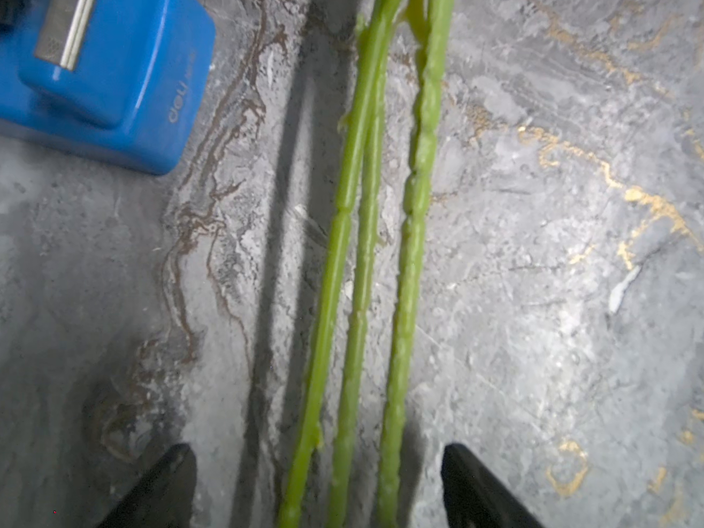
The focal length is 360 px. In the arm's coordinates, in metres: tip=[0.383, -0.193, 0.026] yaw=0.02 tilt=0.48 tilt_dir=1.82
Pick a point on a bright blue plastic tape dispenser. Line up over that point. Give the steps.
Bright blue plastic tape dispenser: pixel (89, 82)
Spot straight below the gripper: (328, 421)
Gap right in the image ≈ -0.048 m
Gap up in the image ≈ 0.083 m
Image right, in the arm's axes = (cos(yaw), sin(yaw)) = (cos(0.02), sin(0.02)) = (1.000, 0.020)
Image up, in the arm's axes = (-sin(yaw), cos(yaw)) = (-0.020, 1.000)
Move = gap right × image right + gap up × image up = -0.048 × (1.000, 0.020) + 0.083 × (-0.020, 1.000) = (-0.050, 0.082) m
New position = tip + move = (0.383, -0.193) + (-0.050, 0.082) = (0.333, -0.111) m
Distance to move = √((-0.050)² + 0.082²) = 0.096 m
Lined up already (within 0.02 m)? 0.096 ≥ 0.02, so no
